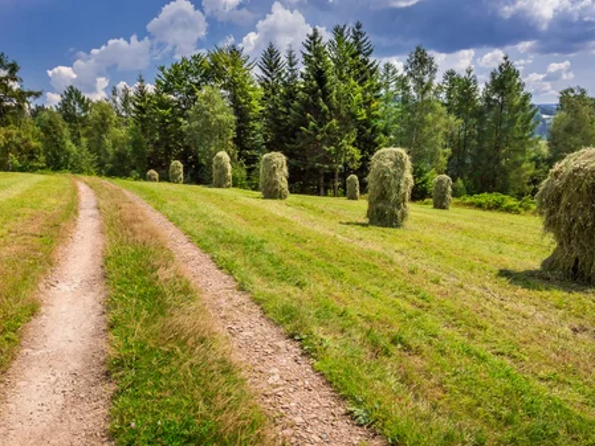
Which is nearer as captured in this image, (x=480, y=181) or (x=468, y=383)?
(x=468, y=383)

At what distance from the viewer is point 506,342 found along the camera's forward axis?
5910mm

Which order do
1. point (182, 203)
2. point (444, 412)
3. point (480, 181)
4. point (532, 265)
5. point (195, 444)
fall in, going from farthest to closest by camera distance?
point (480, 181) → point (182, 203) → point (532, 265) → point (444, 412) → point (195, 444)

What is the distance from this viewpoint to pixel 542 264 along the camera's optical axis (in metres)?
10.0

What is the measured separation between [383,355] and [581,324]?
14.5ft

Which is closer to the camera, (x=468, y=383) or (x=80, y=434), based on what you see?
(x=80, y=434)

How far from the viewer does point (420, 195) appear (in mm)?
40764

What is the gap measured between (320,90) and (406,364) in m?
36.4

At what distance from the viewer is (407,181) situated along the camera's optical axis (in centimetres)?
1575

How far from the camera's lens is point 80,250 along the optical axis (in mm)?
8837

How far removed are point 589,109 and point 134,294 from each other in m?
59.8

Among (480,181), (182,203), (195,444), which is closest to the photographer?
(195,444)

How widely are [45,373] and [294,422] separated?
309cm

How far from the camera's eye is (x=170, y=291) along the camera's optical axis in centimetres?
633

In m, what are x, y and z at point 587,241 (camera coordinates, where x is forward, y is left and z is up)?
(8.92, -7.08, -0.45)

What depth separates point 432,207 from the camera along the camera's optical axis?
29760 mm

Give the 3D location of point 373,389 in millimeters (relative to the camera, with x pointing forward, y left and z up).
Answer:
(4287, -899, -2000)

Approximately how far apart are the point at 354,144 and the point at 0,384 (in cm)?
3917

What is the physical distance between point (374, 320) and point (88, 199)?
16065 mm

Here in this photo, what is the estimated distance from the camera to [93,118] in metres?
58.6

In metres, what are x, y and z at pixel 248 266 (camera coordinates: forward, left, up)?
(8.40, 1.18, -1.04)

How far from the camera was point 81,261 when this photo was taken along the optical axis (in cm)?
810

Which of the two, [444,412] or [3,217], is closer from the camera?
[444,412]
